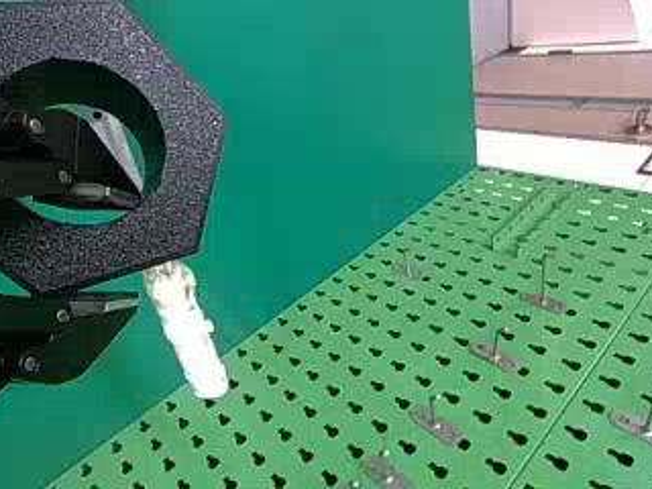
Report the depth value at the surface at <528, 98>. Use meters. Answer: Approximately 1.913 meters
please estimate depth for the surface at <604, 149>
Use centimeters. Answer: Approximately 138.6 centimeters
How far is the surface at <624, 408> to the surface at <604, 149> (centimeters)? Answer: Approximately 107.6 centimeters
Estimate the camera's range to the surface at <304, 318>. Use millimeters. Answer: Approximately 854 millimeters
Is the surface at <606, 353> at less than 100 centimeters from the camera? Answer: Yes
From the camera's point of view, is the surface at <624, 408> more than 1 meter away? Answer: No
